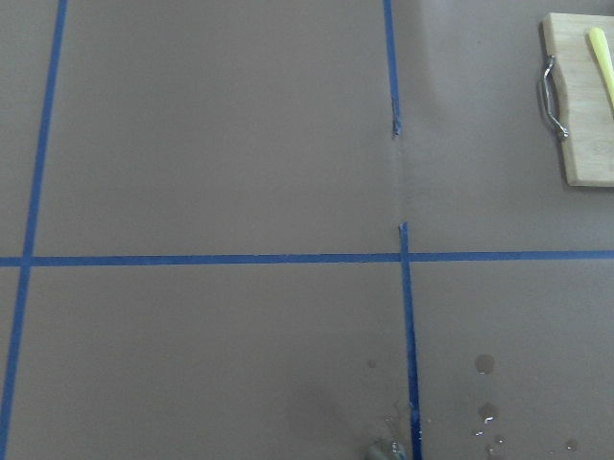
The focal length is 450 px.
In the real scene, the point at (12,42) and the point at (242,281) are separated by 0.363 m, point to point.
The point at (443,371) has a depth from the camera of 0.456 m.
The estimated distance from the point at (261,63) to the point at (215,118) is 0.089 m.
Along the camera's viewing axis, the point at (311,170) is 0.493 m out.
The point at (439,287) appears at a camera distance of 0.479 m.
Going straight from the point at (443,371) to the point at (439,287) covers 0.086 m.
The depth of the point at (261,63) is 0.519 m.
